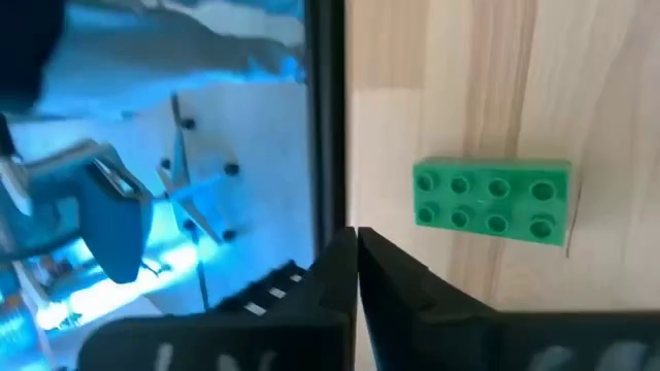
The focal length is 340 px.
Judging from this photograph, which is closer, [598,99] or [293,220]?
[598,99]

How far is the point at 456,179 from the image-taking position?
16.1 centimetres

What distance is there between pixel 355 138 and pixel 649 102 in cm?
13.7

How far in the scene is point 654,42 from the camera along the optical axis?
0.119 metres

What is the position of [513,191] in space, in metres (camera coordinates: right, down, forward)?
(0.081, 0.003, 0.145)

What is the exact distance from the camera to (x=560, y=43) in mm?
136

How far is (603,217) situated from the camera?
5.48 inches

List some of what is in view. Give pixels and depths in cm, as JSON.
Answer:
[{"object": "black frame rail", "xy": [328, 124], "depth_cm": 21.9}]

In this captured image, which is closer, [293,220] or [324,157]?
[324,157]

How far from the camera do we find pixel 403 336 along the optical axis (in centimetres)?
6.3

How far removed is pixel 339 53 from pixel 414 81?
0.175 feet

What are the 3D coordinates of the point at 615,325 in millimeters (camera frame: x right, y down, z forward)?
(30, 15, 34)

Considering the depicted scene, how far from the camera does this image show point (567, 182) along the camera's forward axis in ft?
0.435

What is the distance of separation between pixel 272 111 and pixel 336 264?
101.5cm

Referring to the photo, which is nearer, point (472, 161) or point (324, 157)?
point (472, 161)

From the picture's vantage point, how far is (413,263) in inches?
3.02

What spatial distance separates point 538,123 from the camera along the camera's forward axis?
0.485 ft

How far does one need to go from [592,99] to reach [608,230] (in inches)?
2.19
